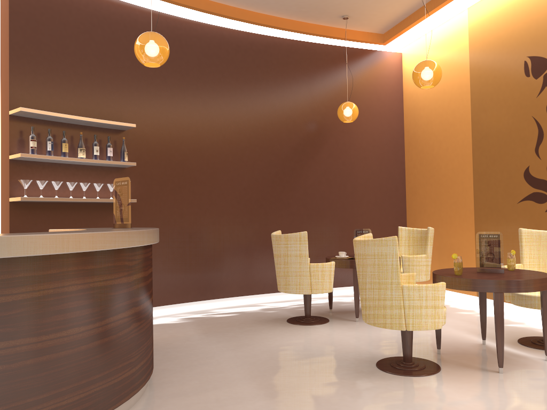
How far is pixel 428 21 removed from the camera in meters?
6.64

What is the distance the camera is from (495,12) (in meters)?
5.77

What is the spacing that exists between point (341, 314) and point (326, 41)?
4.18 meters

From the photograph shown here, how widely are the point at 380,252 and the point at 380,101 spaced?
468 centimetres

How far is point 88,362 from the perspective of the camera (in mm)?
2514

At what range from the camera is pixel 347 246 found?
23.7 feet

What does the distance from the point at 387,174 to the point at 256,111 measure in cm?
234

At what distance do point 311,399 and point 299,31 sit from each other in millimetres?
5352

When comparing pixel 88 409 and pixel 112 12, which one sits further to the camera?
pixel 112 12

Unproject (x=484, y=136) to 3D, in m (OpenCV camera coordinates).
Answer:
(2.65, -0.86, 5.97)

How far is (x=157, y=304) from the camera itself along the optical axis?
229 inches

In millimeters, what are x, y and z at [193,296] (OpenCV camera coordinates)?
(-1039, 1184, 6121)

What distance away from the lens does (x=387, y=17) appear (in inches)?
266

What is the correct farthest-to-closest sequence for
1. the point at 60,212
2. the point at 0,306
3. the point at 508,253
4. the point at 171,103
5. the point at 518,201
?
the point at 171,103 → the point at 518,201 → the point at 60,212 → the point at 508,253 → the point at 0,306

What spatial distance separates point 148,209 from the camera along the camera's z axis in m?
5.80

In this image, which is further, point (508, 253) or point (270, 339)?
point (270, 339)

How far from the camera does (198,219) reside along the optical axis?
20.4ft

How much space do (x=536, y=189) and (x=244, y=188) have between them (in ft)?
11.7

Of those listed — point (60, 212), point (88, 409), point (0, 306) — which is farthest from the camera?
point (60, 212)

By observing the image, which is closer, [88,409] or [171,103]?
[88,409]

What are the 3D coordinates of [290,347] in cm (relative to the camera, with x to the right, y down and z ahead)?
(15, 128, 423)

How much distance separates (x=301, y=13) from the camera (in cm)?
658

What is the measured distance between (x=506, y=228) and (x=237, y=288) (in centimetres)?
347
